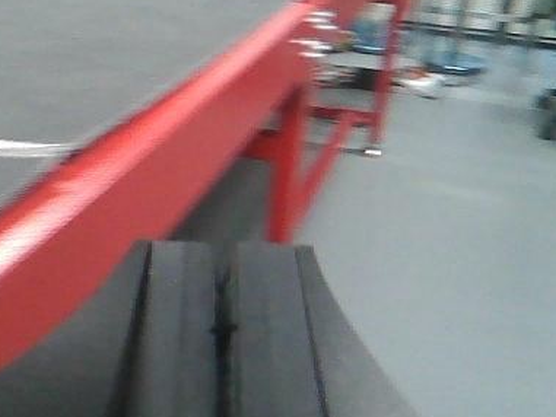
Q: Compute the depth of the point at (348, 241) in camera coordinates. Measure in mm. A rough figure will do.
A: The camera is 2060 mm from the point at (348, 241).
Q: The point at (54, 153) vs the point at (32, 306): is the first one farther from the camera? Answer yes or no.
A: Yes
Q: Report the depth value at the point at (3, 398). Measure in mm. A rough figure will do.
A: About 76 mm.
